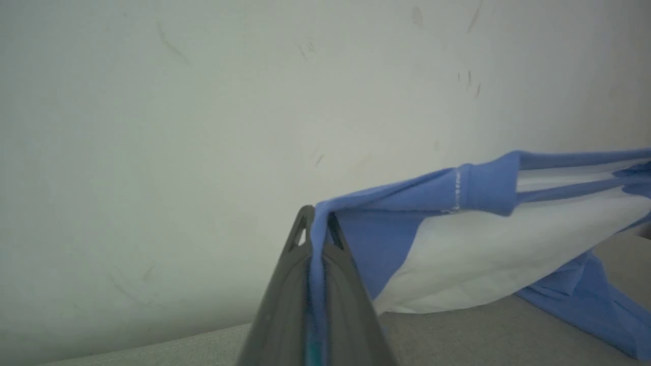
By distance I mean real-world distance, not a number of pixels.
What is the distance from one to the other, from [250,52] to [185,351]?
0.292m

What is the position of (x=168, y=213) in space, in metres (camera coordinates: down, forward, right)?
(0.037, 0.251, -0.156)

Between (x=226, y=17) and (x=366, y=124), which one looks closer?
(x=226, y=17)

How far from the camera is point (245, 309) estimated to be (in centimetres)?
34.8

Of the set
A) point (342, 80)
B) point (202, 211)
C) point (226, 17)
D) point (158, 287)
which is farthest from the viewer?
point (158, 287)

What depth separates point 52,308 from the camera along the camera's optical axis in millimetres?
285

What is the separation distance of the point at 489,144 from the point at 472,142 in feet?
0.084

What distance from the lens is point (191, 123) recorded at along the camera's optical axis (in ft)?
0.696

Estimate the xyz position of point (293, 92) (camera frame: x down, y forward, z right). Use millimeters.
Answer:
(-72, 215, -26)

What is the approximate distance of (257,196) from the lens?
26.1cm

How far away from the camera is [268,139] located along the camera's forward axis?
232 millimetres

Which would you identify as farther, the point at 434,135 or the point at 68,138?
the point at 434,135

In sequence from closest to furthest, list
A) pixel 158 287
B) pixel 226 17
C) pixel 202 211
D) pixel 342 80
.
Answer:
pixel 226 17 < pixel 342 80 < pixel 202 211 < pixel 158 287

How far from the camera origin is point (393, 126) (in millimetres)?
249

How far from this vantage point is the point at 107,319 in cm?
31.0

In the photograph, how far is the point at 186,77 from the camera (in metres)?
0.193

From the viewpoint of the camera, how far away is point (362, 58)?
21.3 centimetres

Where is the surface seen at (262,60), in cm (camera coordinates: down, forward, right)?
(-9.2, 19.8, -4.9)

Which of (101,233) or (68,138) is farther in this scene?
(101,233)

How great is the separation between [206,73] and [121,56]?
60 mm

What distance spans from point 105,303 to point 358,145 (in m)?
0.358

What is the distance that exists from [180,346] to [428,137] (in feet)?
1.121

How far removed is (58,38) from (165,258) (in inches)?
8.71
